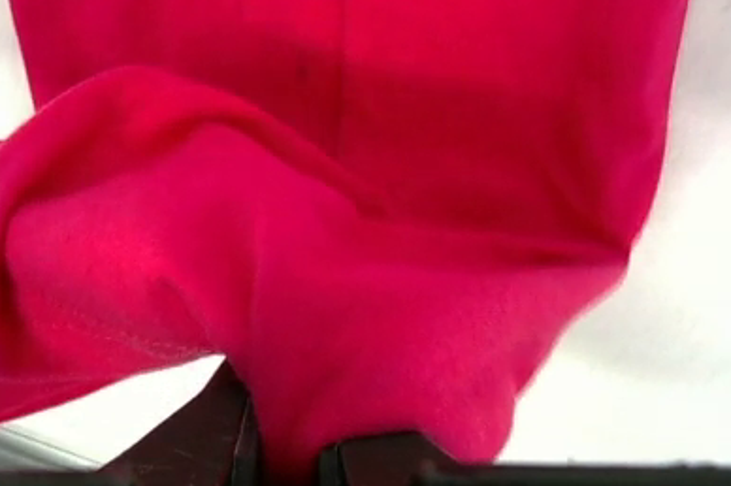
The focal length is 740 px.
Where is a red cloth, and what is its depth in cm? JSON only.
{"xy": [353, 49], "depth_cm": 22.4}
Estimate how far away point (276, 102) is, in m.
0.240
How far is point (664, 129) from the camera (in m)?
0.211
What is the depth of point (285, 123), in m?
0.242
